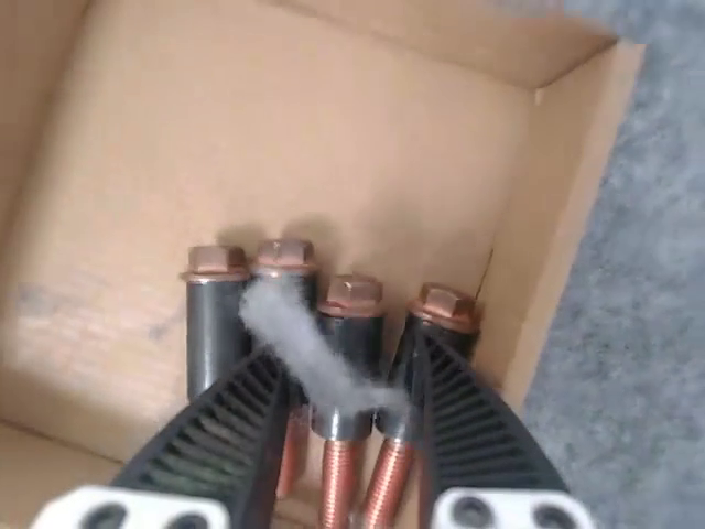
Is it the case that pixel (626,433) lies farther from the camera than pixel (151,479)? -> yes
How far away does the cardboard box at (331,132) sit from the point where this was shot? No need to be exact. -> 150 mm
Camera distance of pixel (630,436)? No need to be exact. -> 153 mm
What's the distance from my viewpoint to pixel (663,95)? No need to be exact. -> 153 mm
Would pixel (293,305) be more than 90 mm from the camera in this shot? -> yes
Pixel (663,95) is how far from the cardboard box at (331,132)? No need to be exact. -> 103 mm
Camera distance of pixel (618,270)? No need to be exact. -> 154 mm
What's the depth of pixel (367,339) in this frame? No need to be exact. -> 137 mm
